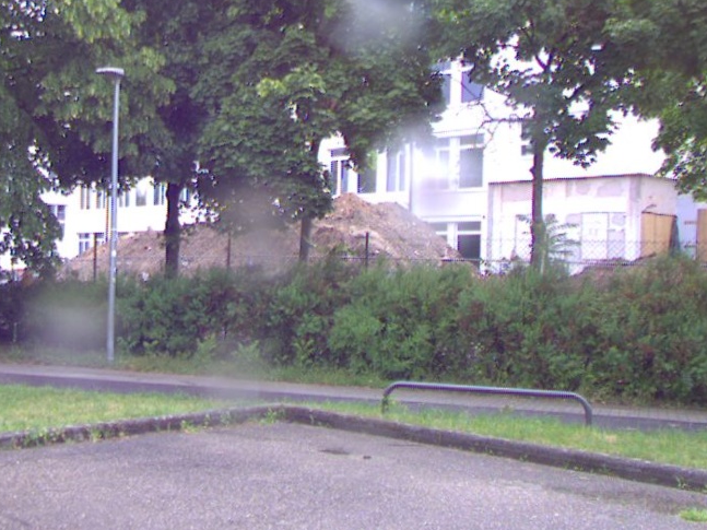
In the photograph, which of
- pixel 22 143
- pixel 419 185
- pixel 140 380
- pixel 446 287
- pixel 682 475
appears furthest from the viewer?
pixel 419 185

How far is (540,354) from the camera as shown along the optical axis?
15.4 meters

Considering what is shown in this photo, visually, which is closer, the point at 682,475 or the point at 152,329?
the point at 682,475

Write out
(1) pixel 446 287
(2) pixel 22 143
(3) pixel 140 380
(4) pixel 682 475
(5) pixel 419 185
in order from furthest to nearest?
(5) pixel 419 185 > (2) pixel 22 143 > (1) pixel 446 287 > (3) pixel 140 380 > (4) pixel 682 475

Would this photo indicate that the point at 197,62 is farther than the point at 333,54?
Yes

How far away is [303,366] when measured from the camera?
1604 centimetres

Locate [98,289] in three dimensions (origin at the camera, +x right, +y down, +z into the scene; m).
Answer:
(-4.45, 0.41, 18.77)

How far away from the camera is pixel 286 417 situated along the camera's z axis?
36.1ft

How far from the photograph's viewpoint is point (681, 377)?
49.3 feet

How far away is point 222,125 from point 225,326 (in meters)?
3.18

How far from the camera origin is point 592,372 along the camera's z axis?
15.3 meters

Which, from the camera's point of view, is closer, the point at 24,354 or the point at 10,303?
the point at 24,354

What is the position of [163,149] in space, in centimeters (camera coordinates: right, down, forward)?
(-343, -204, 1957)

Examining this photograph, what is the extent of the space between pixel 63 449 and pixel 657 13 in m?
11.7

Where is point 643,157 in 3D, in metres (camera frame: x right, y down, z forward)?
(11.19, -4.12, 47.39)

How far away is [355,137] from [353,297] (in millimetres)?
2393

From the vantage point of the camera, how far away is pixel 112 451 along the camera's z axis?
849 cm

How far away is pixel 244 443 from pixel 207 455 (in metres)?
0.64

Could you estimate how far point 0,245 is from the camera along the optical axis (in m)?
18.8

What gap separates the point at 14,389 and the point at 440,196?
46.9m

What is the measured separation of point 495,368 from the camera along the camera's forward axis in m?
15.6

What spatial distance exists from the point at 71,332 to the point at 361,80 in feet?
21.9

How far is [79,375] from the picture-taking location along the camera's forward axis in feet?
48.4
